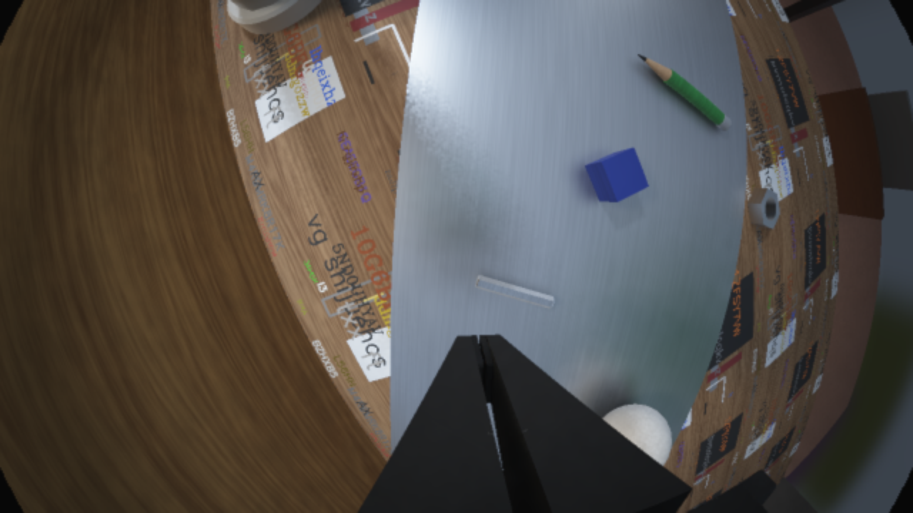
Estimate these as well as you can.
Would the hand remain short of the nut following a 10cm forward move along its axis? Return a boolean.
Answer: false
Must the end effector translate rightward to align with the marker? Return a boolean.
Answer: true
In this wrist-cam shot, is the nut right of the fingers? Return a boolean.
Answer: true
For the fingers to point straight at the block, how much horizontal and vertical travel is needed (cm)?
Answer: right 8.7cm and up 6.7cm
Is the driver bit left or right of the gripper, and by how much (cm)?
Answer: right 3.1cm
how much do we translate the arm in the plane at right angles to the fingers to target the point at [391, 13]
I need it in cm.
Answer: left 4.8cm and up 18.3cm
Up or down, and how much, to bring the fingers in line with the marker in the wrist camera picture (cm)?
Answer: up 13.7cm
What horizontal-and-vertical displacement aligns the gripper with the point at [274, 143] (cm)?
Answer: left 13.0cm and up 9.4cm
